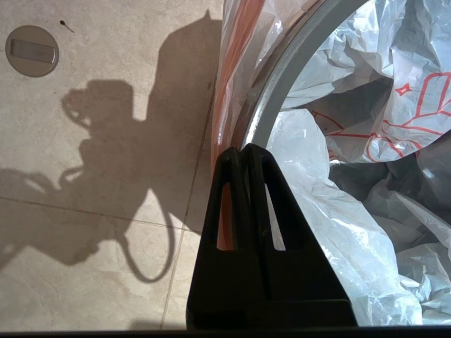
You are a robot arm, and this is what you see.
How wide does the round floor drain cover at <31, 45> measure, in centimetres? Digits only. 5.8
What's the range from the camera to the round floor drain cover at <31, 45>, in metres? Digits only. 0.356
